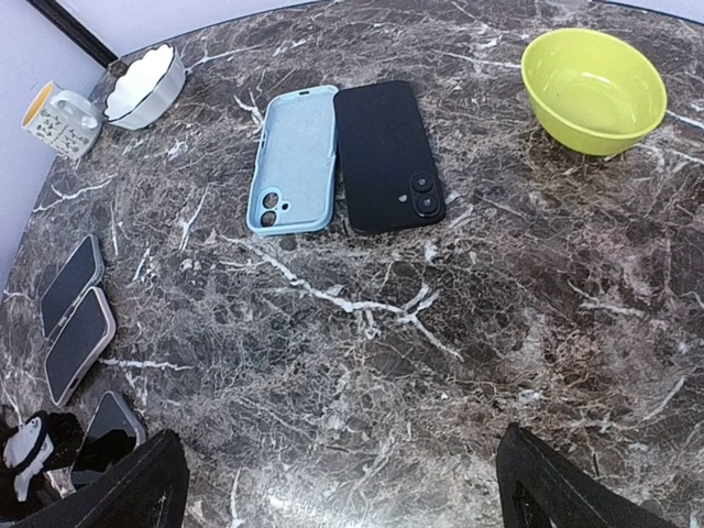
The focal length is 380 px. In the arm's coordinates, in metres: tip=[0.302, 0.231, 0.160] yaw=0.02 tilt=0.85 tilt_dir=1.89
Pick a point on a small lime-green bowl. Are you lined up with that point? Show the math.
Small lime-green bowl: at (597, 94)
Where the gripper would land if it went straight down: (418, 420)
Offset right in the image ≈ 0.176 m
Offset up in the image ≈ 0.229 m
Image right, in the arm's axes = (cos(yaw), sin(yaw)) = (cos(0.02), sin(0.02)) = (1.000, 0.020)
Image up, in the arm's axes = (-sin(yaw), cos(yaw)) = (-0.020, 1.000)
Move = offset right × image right + offset up × image up = 0.176 × (1.000, 0.020) + 0.229 × (-0.020, 1.000) = (0.171, 0.233) m
Goal = tip + move = (0.302, 0.231) + (0.171, 0.233) = (0.473, 0.464) m
Length of the move = √(0.171² + 0.233²) = 0.289 m
Lined up (within 0.02 m)? 0.289 ≥ 0.02, so no
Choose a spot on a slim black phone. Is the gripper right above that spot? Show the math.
Slim black phone: at (81, 272)
Where the gripper would land if it went straight down: (418, 420)
Offset right in the image ≈ -0.384 m
Offset up in the image ≈ 0.144 m
Image right, in the arm's axes = (cos(yaw), sin(yaw)) = (cos(0.02), sin(0.02)) = (1.000, 0.020)
Image up, in the arm's axes = (-sin(yaw), cos(yaw)) = (-0.020, 1.000)
Move = offset right × image right + offset up × image up = -0.384 × (1.000, 0.020) + 0.144 × (-0.020, 1.000) = (-0.387, 0.136) m
Goal = tip + move = (0.302, 0.231) + (-0.387, 0.136) = (-0.085, 0.367) m
Length of the move = √((-0.387)² + 0.136²) = 0.410 m
Lined up (within 0.02 m)? 0.410 ≥ 0.02, so no
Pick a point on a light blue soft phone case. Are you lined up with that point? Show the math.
Light blue soft phone case: at (292, 193)
Where the gripper would land if it went straight down: (418, 420)
Offset right in the image ≈ -0.094 m
Offset up in the image ≈ 0.183 m
Image right, in the arm's axes = (cos(yaw), sin(yaw)) = (cos(0.02), sin(0.02)) = (1.000, 0.020)
Image up, in the arm's axes = (-sin(yaw), cos(yaw)) = (-0.020, 1.000)
Move = offset right × image right + offset up × image up = -0.094 × (1.000, 0.020) + 0.183 × (-0.020, 1.000) = (-0.098, 0.181) m
Goal = tip + move = (0.302, 0.231) + (-0.098, 0.181) = (0.204, 0.412) m
Length of the move = √((-0.098)² + 0.181²) = 0.206 m
Lined up (within 0.02 m)? 0.206 ≥ 0.02, so no
